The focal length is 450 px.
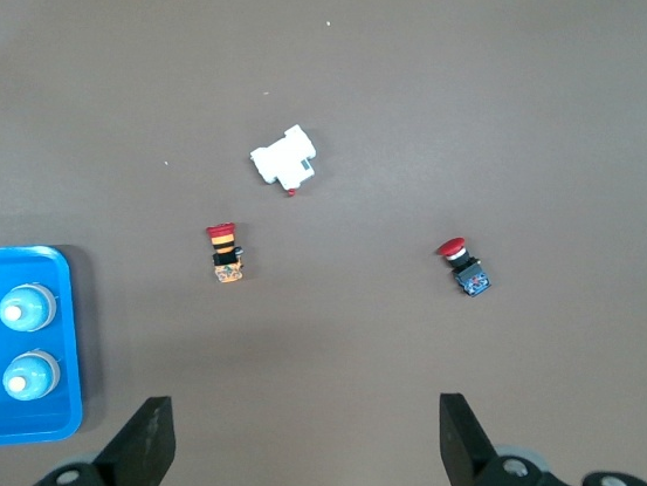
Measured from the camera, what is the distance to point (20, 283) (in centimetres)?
63.0

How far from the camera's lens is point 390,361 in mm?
645

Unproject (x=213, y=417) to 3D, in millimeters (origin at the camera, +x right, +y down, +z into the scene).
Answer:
(-156, 248, 647)

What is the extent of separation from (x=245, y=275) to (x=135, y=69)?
0.318 meters

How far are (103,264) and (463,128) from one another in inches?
21.07

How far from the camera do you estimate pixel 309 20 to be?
614 millimetres

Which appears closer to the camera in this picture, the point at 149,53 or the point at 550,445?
the point at 149,53

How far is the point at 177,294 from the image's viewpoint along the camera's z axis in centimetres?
63.6

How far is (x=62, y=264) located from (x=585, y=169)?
0.729 metres

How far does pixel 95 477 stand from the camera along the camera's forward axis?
10.6cm

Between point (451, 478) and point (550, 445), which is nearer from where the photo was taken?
point (451, 478)

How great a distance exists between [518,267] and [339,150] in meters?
0.304

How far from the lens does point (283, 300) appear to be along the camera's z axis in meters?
0.638

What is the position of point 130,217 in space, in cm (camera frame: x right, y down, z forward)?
(-26.6, -3.6, 62.9)

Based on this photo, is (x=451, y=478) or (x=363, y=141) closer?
(x=451, y=478)

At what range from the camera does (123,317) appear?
637 millimetres

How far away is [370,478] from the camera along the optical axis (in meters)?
0.656
